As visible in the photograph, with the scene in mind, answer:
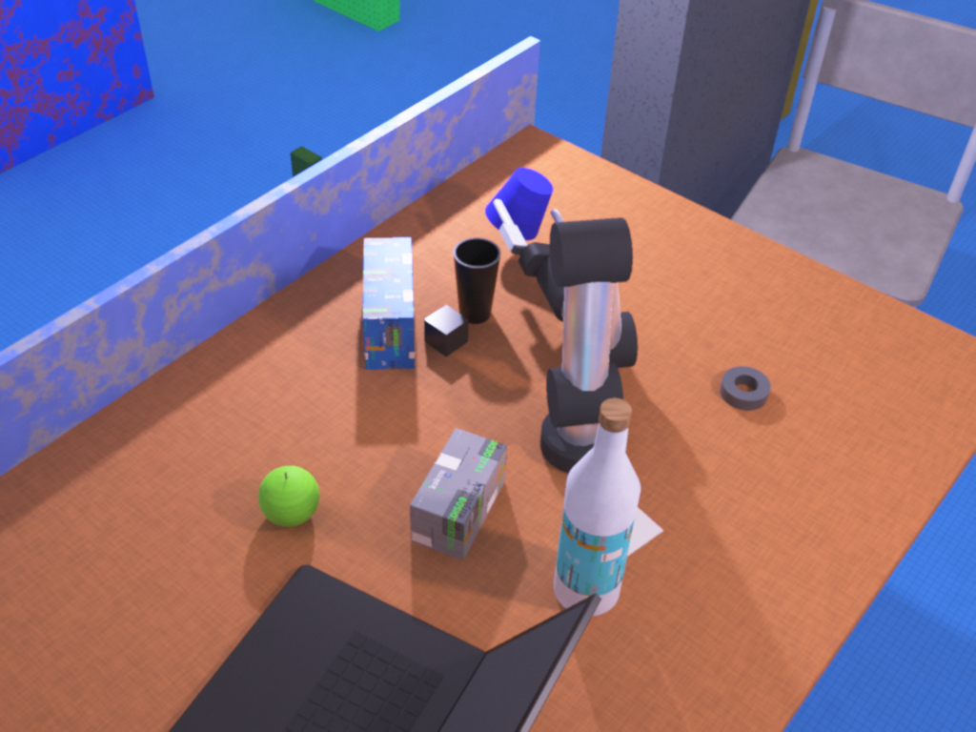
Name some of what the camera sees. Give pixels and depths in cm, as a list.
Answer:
- cube [446,331]: 152.5 cm
- cup [476,277]: 152.8 cm

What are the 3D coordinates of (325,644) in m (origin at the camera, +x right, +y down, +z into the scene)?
(-0.175, 0.301, 1.216)

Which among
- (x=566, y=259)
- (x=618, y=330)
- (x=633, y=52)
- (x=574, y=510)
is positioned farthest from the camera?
(x=633, y=52)

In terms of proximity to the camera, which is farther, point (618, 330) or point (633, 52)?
point (633, 52)

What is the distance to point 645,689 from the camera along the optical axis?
120.4 centimetres

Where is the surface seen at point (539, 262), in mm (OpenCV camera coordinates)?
(71, -141, 1537)

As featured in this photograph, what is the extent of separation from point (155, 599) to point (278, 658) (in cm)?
16.8

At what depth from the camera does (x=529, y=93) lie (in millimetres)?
1917

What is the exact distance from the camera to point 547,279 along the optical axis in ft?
4.99

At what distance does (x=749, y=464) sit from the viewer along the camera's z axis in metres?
1.43

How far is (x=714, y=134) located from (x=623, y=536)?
1598mm

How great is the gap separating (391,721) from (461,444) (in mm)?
338

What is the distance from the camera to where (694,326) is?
161.1 centimetres

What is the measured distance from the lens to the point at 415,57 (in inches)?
150.57

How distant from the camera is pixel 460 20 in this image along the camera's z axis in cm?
401.6

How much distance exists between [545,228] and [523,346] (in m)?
0.27

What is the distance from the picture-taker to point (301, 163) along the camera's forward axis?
2886 millimetres

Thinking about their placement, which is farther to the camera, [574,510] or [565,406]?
[565,406]
